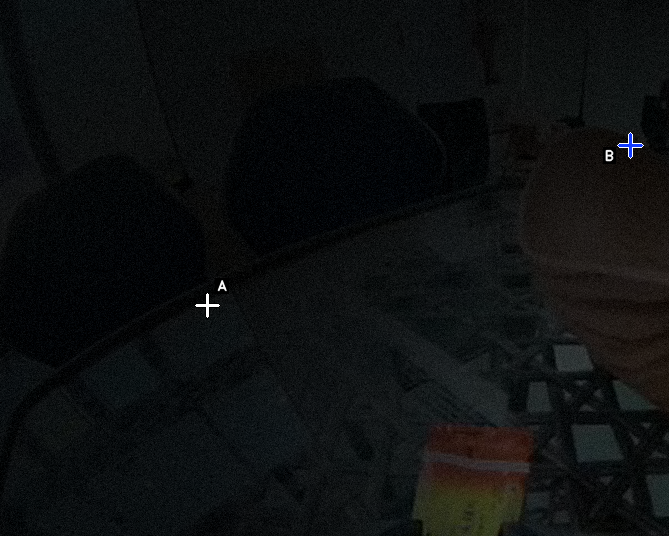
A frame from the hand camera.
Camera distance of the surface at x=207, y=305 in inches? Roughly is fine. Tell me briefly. Around 12 inches.
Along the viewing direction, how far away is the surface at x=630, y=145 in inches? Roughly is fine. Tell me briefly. 7 inches, roughly.
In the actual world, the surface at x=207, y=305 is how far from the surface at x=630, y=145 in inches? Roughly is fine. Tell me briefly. roughly 14 inches
